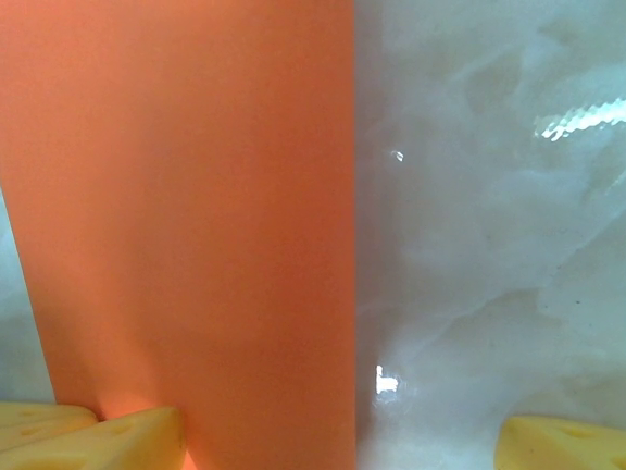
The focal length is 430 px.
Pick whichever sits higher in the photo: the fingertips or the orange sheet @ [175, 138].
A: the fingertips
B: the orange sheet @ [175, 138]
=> B
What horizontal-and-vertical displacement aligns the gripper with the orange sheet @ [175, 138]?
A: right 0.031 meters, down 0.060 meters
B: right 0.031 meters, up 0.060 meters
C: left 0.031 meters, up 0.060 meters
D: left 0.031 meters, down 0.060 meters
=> C
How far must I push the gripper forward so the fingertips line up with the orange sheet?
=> 0.011 meters
